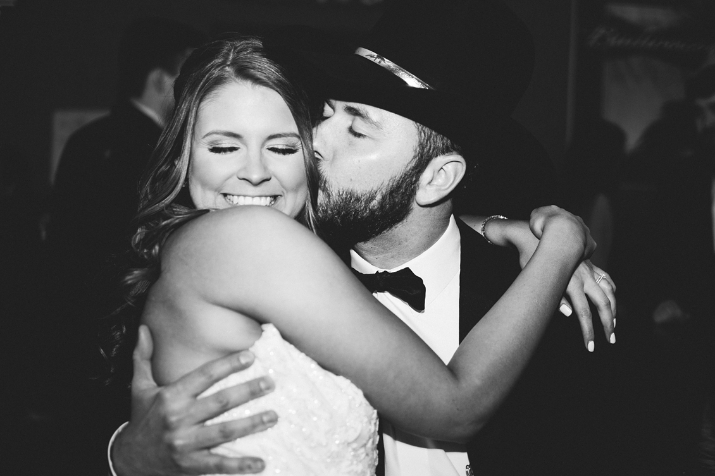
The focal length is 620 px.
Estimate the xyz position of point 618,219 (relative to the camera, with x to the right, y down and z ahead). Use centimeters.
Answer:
(259, -18, 616)

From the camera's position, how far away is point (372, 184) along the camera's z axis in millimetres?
1846

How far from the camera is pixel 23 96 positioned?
5.38 meters

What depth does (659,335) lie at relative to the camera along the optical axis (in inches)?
153

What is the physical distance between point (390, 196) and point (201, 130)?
1.90 feet

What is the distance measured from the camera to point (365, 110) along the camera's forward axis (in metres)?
1.83

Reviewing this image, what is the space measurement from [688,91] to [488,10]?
3.49 metres

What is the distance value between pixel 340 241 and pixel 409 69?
579 millimetres

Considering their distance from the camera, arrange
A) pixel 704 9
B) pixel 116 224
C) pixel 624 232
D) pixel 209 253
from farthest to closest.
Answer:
pixel 704 9 > pixel 624 232 > pixel 116 224 > pixel 209 253

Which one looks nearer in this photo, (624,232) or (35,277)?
(35,277)

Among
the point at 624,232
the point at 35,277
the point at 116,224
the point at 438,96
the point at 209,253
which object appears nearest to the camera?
the point at 209,253

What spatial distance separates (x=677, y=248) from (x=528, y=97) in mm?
2814

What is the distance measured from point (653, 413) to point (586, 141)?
4.14 m

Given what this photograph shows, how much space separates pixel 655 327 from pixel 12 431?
420 centimetres

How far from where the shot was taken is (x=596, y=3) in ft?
20.6

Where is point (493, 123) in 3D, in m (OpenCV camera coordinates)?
(0.40, -0.33, 1.80)

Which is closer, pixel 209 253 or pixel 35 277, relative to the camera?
pixel 209 253

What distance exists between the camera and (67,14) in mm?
5384

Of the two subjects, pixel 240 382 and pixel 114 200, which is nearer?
pixel 240 382

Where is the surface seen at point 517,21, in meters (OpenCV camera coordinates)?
(0.48, -0.65, 1.85)

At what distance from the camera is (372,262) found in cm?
209

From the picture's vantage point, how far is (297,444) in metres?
1.38

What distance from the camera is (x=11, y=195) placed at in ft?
14.0
